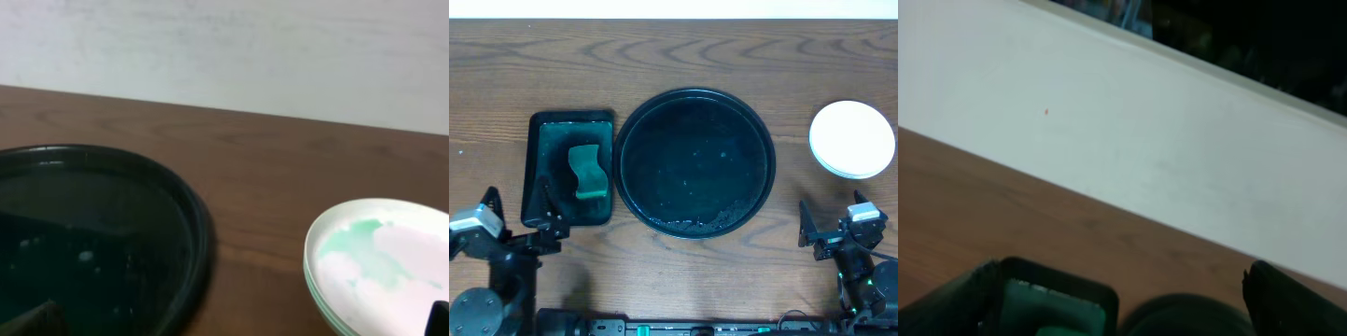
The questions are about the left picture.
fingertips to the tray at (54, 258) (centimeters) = 28.4
